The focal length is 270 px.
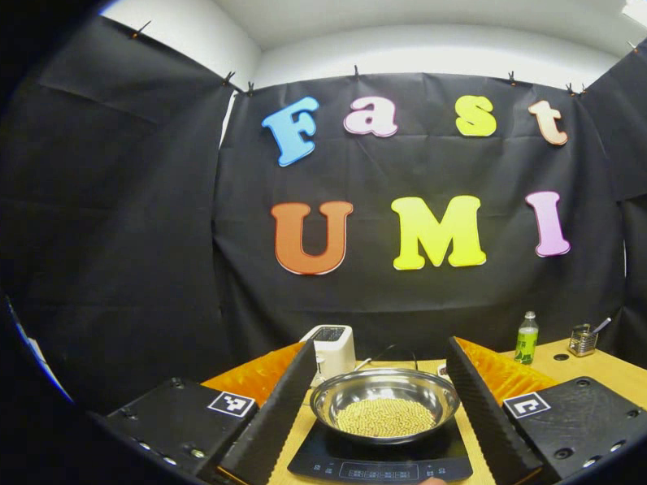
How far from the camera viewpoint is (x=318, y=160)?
3.217 ft

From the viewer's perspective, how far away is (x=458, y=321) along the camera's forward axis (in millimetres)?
769

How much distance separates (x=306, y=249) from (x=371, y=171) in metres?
0.41

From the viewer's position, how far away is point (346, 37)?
1.55 m

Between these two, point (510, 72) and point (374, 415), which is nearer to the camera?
point (374, 415)

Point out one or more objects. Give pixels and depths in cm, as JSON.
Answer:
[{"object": "pot", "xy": [384, 401], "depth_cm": 41.3}]

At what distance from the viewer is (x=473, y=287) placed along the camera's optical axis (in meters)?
0.77

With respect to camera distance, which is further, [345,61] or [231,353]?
[345,61]

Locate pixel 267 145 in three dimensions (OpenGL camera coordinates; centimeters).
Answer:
(-26.0, 46.1, -103.9)

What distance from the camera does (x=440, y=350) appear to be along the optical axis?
2.533 feet

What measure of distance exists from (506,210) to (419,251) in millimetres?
377

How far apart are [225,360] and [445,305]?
2.845ft

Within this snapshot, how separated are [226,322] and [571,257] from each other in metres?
1.38

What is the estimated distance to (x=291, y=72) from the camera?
5.403 feet

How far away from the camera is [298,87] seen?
1059 mm

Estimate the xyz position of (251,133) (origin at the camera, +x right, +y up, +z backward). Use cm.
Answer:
(-35.5, 54.4, -106.3)

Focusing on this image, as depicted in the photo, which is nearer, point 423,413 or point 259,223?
point 423,413

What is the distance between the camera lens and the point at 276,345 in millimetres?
948
